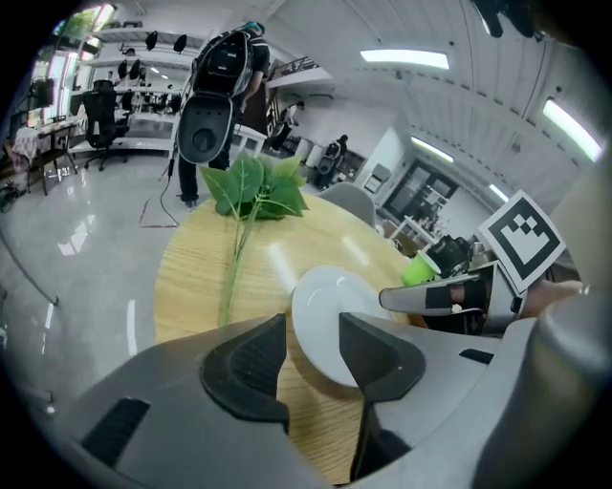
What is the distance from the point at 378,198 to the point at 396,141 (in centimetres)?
199.9

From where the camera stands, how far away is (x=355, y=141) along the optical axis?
3.276 meters

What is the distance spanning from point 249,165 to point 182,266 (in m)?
0.158

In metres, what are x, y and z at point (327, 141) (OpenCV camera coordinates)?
(0.487, -3.047, 3.765)

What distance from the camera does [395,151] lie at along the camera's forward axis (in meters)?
3.416

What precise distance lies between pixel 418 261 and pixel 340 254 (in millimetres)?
192

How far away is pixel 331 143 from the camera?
3.014 metres

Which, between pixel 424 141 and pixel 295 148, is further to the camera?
pixel 295 148

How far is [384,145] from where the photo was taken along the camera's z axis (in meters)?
3.078

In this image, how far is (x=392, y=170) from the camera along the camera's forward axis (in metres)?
4.006

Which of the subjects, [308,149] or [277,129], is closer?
[277,129]

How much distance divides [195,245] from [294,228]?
0.525 feet

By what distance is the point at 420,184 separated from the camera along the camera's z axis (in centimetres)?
424.0

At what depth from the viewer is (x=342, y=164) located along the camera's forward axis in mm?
3600

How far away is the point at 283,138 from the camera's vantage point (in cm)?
371.5

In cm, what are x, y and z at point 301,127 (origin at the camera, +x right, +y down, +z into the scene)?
(-32.6, -407.2, 423.7)

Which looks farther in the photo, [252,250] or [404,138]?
[404,138]

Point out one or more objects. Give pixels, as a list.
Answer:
- plate (324, 310)
